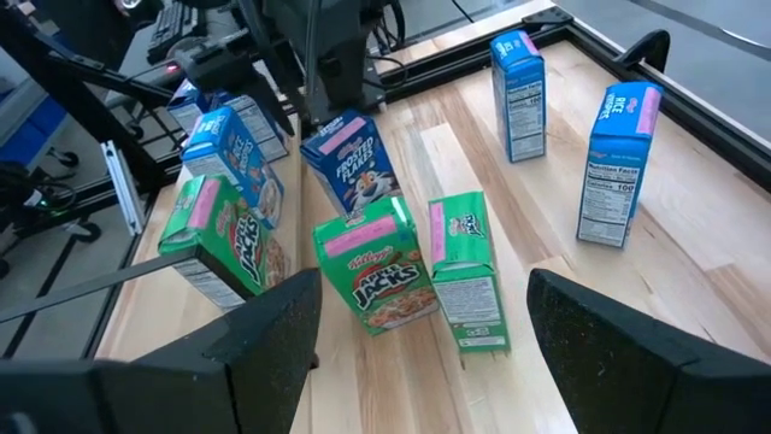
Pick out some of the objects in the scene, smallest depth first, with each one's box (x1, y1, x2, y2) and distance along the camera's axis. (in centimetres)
1. green cereal box: [429, 192, 511, 352]; 25.1 cm
2. blue cereal box: [577, 82, 663, 247]; 27.7 cm
3. green cereal box: [313, 197, 439, 335]; 29.5 cm
4. green cereal box: [158, 175, 288, 310]; 30.6 cm
5. blue cereal box: [182, 106, 284, 229]; 36.6 cm
6. blue cereal box: [490, 31, 546, 163]; 38.1 cm
7. blue cereal box: [301, 110, 401, 213]; 39.9 cm

